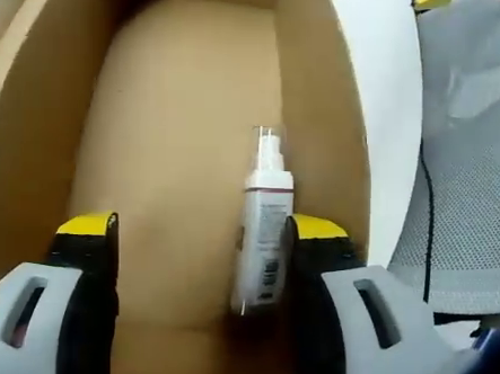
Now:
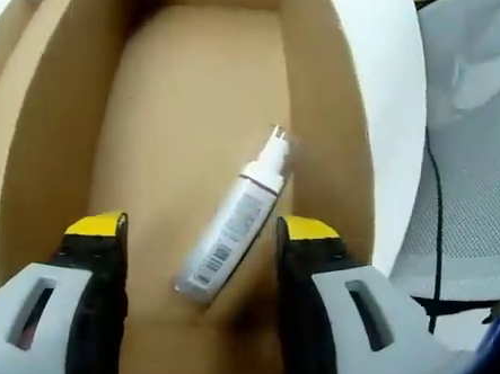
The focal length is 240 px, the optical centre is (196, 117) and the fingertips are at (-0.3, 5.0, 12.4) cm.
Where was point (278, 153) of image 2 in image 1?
[273, 150]
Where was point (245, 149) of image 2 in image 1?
[237, 149]
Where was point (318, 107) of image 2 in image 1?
[312, 108]
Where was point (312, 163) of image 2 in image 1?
[304, 166]
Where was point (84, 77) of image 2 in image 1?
[69, 68]
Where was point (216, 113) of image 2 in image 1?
[206, 110]
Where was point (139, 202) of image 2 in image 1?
[125, 199]
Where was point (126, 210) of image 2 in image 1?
[116, 209]
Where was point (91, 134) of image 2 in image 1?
[76, 128]
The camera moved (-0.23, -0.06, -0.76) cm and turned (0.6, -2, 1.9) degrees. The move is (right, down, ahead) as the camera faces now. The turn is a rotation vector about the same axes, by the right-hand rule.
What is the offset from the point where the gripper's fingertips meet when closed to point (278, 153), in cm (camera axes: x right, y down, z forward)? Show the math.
Same point in image 1: (273, 150)
Lens distortion: small
With the camera's turn undone = (273, 150) rotated by (-0.6, 2, -1.9) degrees = (284, 150)
Disparity in x = 284 − 278 = 6 px, too small to triangulate
Depth by eye ≈ 14.5 cm
Right of the camera ≈ 5.2 cm
Down from the camera ≈ 2.3 cm
Offset = (right, down, depth) − fingertips = (5.2, 2.3, 14.5) − (-0.3, 5.0, 12.4) = (5.5, -2.7, 2.1) cm
Is that point where the fingertips would close? no
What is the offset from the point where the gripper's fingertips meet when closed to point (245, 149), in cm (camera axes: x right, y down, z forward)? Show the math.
Same point in image 1: (237, 149)
Lens distortion: small
With the camera's turn undone = (237, 149) rotated by (-0.6, 2, -1.9) degrees = (247, 150)
Disparity in x = 247 − 245 = 2 px, too small to triangulate
Depth by eye ≈ 16.8 cm
Right of the camera = (x − centre x) × depth / focal length = (245 − 196) × 16.8 / 240 = 3.4 cm
Down from the camera = (y − centre y) × depth / focal length = (149 − 117) × 16.8 / 240 = 2.2 cm
Offset = (right, down, depth) − fingertips = (3.4, 2.2, 16.8) − (-0.3, 5.0, 12.4) = (3.7, -2.8, 4.4) cm
Is that point where the fingertips would close? no
